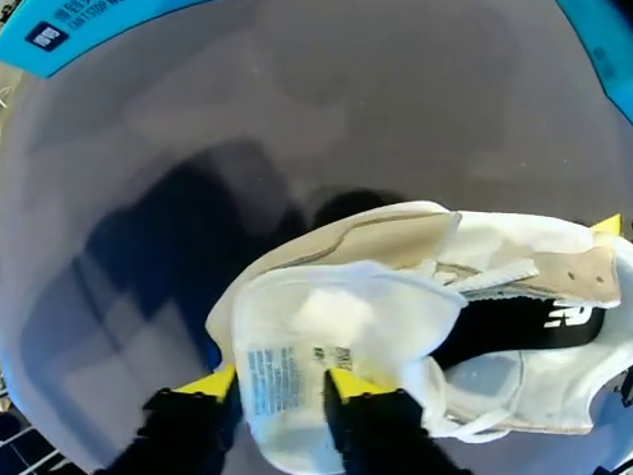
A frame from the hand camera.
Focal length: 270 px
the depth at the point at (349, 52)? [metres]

0.163 metres

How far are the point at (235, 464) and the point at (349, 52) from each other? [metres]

0.339 metres

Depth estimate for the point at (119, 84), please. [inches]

7.0 inches

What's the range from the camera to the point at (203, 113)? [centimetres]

16.9 centimetres

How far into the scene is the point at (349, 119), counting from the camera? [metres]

0.162 metres

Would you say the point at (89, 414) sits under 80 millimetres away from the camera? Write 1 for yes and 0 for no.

0

